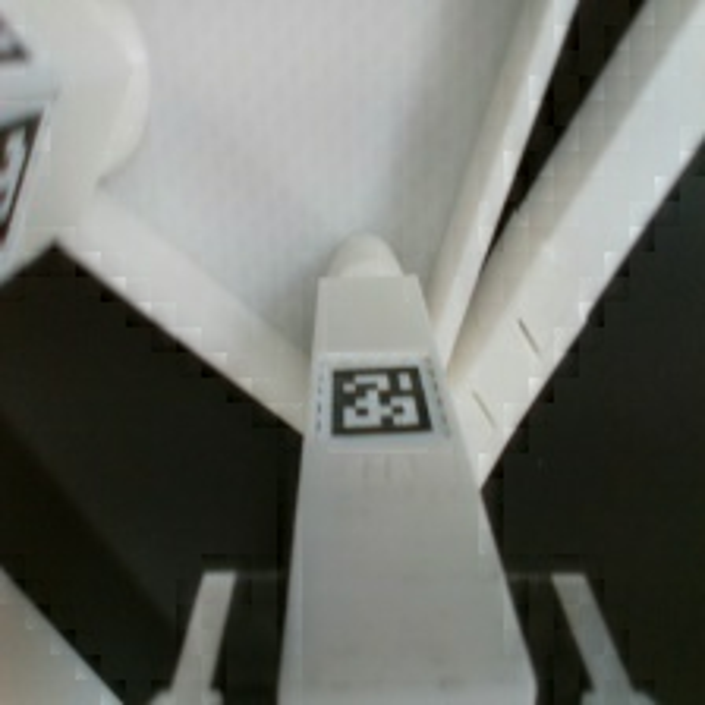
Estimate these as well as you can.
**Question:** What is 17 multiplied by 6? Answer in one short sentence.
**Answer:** 17 multiplied by 6 is 102.

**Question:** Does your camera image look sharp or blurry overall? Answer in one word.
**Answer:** Blurry

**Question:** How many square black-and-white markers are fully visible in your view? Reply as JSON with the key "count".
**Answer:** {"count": 1}

**Question:** How far off is the spot @ column 269, row 158 from whoever took this picture?
**Answer:** Approximately 176 millimeters

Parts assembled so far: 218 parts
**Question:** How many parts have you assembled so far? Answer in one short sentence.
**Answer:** I have assembled 218 parts so far.

**Question:** Which is closer to where the photo was taken from, point column 168, row 517 or point column 158, row 83?
**Answer:** Point column 158, row 83

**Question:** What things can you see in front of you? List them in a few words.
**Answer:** Pale bars, printed square markers, a white textured surface, dark areas

